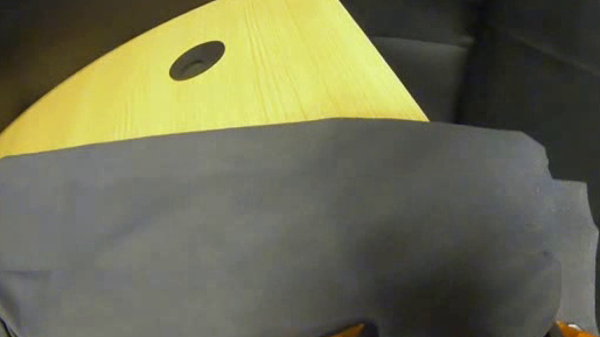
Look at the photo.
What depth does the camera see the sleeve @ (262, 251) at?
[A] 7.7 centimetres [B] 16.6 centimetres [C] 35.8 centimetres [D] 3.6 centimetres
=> [B]
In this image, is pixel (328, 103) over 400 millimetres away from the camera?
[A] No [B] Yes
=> [A]
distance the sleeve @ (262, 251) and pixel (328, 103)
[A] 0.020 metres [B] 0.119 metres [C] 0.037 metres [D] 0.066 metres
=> [B]
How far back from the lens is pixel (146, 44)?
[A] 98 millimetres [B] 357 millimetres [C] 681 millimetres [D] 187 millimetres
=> [B]
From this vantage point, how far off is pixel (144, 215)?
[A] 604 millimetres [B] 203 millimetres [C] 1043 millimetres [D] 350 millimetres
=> [B]
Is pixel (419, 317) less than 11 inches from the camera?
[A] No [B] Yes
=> [B]
